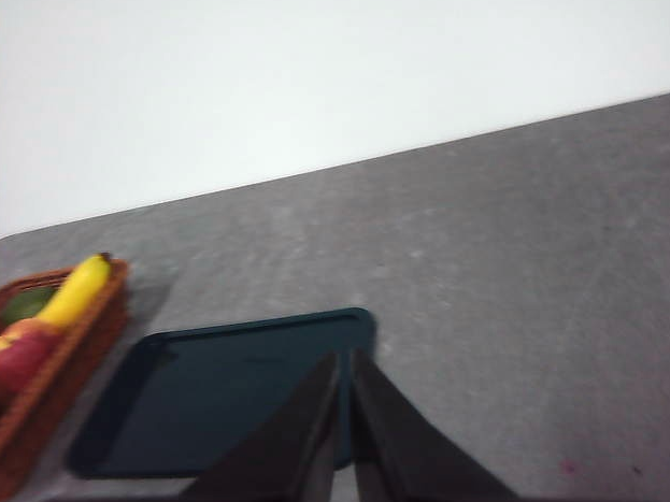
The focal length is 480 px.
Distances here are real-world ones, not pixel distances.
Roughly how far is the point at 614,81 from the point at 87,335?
70.1 cm

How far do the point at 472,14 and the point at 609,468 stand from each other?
536 mm

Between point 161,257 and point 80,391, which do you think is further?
point 161,257

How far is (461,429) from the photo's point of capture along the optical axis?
0.338m

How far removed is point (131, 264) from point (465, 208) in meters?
0.463

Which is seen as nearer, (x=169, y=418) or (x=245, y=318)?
(x=169, y=418)

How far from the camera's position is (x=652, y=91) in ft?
2.074

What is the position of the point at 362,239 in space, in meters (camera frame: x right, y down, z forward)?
(0.033, -0.014, 0.569)

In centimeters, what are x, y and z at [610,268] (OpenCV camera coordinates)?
(23.7, 1.5, 41.7)

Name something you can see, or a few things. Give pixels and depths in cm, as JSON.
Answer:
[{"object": "dark tray", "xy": [227, 401], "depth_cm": 42.2}, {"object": "basket", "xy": [54, 396], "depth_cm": 45.2}]

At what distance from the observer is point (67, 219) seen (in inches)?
35.31

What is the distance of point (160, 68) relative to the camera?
27.93 inches

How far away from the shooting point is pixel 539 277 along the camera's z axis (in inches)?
17.09

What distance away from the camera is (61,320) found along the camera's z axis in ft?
1.692

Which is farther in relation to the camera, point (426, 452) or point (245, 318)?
point (245, 318)

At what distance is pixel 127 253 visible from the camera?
28.60 inches

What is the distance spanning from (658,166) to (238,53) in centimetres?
54.2

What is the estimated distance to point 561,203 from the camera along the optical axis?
1.680ft
